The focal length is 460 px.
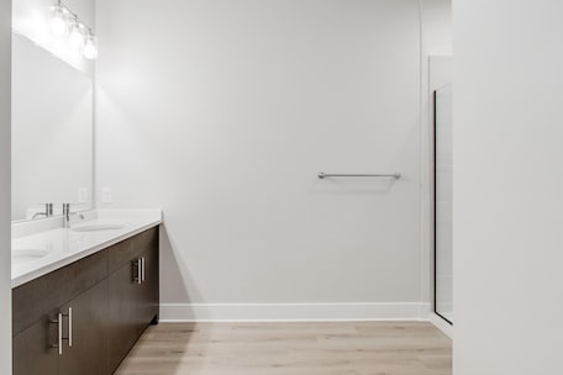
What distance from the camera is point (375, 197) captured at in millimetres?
3492

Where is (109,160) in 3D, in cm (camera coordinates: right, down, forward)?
(-128, -20, 337)

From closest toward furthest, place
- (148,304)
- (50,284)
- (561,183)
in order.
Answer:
1. (561,183)
2. (50,284)
3. (148,304)

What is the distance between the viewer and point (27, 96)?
2430mm

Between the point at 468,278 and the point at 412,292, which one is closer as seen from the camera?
the point at 468,278

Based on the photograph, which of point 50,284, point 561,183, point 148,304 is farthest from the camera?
point 148,304

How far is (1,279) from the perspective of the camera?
882 mm

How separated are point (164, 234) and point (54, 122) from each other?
112 cm

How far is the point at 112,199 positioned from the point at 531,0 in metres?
2.93

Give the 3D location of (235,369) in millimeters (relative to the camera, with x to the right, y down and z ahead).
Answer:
(-255, 998, 2507)

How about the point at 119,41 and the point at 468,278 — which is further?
the point at 119,41

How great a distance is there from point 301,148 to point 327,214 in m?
0.53

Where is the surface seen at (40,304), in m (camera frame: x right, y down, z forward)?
(-0.78, 0.38, 1.46)

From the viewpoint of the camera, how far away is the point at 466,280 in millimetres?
1579

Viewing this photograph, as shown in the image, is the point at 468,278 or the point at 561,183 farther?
the point at 468,278

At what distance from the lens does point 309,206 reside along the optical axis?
3466mm

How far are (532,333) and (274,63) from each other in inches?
106

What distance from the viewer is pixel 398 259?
3511 mm

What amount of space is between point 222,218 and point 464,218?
2133mm

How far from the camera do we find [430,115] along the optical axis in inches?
138

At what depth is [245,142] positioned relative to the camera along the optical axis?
135 inches

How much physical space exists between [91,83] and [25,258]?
1.84 metres

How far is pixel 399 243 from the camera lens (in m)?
3.51
